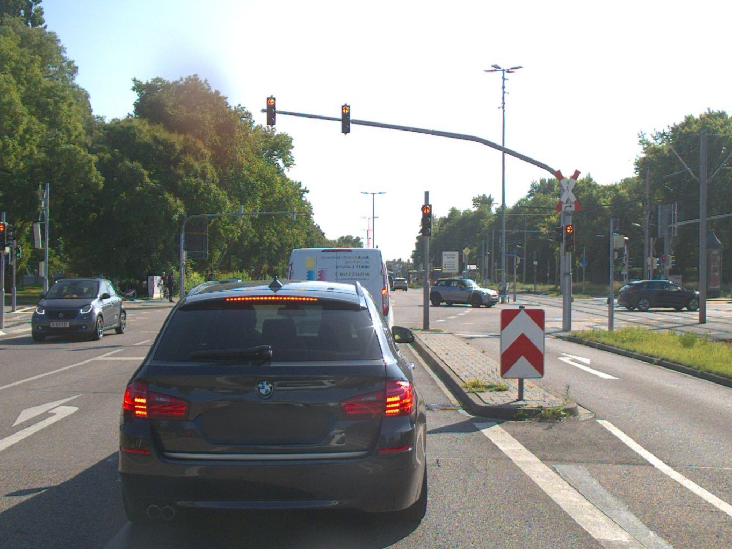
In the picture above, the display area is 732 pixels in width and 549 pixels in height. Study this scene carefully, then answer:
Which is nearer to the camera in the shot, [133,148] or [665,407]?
[665,407]

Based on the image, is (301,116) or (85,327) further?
(301,116)

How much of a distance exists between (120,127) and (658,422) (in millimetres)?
53349

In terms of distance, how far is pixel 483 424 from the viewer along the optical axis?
9.26 metres

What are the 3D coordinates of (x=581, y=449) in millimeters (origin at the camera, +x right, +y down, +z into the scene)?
(1960, 1515, 7908)

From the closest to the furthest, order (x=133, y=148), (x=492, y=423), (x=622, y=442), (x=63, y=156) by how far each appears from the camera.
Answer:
(x=622, y=442) < (x=492, y=423) < (x=63, y=156) < (x=133, y=148)

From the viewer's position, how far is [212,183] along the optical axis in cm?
6063

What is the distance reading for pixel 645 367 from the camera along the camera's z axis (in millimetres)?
15575

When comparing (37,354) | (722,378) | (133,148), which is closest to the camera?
(722,378)

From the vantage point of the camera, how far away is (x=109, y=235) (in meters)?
56.7

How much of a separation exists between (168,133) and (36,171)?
11.3 meters

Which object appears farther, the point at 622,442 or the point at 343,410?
the point at 622,442

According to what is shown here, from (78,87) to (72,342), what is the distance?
42425 millimetres

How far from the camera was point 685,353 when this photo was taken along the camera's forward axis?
16.9m

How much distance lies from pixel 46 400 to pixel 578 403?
21.9 feet

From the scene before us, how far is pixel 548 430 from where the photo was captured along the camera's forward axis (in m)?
8.81

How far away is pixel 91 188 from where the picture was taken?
175ft

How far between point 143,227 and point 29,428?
5171cm

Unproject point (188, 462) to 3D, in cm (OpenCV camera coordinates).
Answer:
(-92, 92, 446)

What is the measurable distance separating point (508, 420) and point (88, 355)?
11.0 m

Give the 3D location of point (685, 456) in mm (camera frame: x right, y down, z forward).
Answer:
(2827, 1536, 7698)

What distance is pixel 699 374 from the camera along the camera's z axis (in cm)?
1462

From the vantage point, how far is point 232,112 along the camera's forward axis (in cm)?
6802
